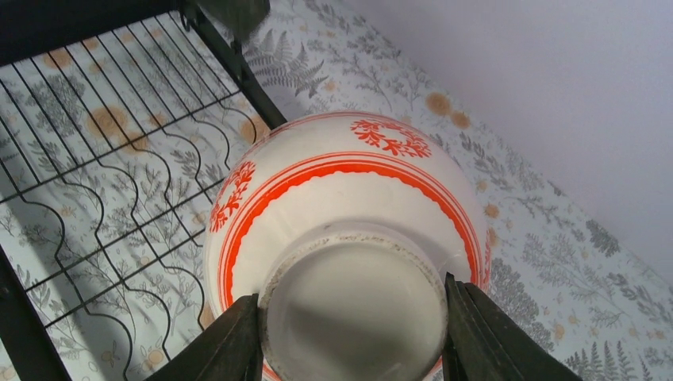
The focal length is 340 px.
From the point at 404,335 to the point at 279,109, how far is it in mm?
399

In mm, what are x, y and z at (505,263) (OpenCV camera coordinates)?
(215, 90, 433)

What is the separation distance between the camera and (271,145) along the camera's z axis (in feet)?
0.37

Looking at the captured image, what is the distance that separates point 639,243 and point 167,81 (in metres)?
0.67

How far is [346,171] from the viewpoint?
0.319ft

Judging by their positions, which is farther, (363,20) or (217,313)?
(363,20)

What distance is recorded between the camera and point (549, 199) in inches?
19.11

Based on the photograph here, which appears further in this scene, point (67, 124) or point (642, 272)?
point (642, 272)

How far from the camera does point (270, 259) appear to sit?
0.307ft

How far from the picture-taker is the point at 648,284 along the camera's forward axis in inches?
18.41

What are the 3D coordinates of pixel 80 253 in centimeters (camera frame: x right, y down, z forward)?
(-25.8, 6.0, 33.7)

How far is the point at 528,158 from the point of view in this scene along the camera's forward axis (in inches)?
19.67

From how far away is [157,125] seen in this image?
1.322 ft

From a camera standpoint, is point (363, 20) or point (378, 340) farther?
point (363, 20)

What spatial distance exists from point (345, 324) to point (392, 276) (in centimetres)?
1.7

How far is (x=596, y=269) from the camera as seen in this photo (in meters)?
0.46

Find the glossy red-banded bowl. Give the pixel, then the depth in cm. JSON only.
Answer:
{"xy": [341, 175], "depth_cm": 9.7}

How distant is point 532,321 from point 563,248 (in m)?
0.12
